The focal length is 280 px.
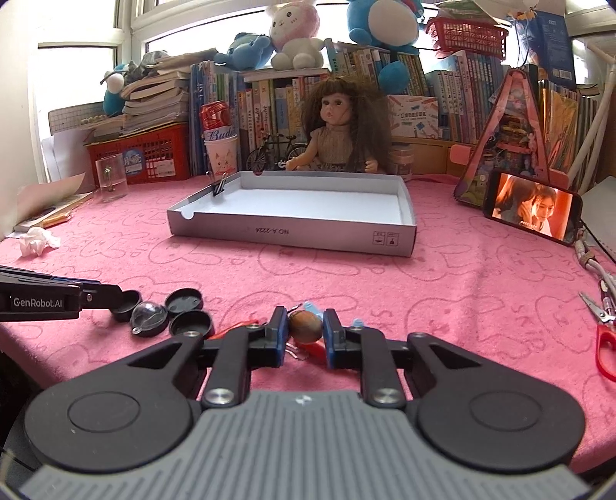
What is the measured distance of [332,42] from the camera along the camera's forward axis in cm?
56.1

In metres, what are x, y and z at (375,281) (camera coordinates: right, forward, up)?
(0.065, 0.256, -0.033)

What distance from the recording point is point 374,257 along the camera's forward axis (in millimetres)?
294

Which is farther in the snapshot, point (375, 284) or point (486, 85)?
point (486, 85)

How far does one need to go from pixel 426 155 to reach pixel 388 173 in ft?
0.430

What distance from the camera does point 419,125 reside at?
1.869 ft

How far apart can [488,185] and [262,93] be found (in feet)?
1.771

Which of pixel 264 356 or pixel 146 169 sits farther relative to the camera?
pixel 146 169

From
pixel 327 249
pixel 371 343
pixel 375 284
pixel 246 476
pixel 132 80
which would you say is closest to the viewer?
pixel 246 476

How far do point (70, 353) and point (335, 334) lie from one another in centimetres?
22.2

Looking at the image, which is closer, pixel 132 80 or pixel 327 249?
pixel 327 249

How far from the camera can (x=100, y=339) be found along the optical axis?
0.602 feet

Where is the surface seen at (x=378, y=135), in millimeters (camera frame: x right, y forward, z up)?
(140, 505, 207)

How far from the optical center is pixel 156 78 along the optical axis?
0.578 meters

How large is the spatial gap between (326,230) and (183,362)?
0.793 feet

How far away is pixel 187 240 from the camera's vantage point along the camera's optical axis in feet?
1.121

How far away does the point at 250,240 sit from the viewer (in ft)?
1.072

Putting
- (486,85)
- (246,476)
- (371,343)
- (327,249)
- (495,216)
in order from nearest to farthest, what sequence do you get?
(246,476), (371,343), (327,249), (495,216), (486,85)

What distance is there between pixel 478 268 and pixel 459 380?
9.86 inches

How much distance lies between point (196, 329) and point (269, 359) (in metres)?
0.132

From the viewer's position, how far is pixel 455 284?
24.1 centimetres

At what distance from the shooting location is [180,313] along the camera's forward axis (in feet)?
0.664

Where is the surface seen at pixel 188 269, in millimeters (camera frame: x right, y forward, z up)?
(-120, 280, -25)
